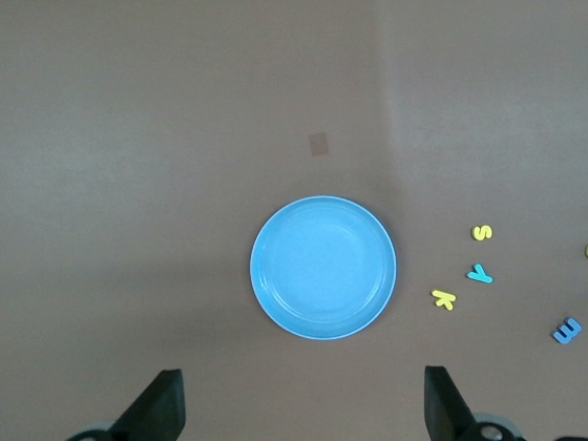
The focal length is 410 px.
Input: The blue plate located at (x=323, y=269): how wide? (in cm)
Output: 19.7cm
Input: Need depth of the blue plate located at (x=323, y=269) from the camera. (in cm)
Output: 56.7cm
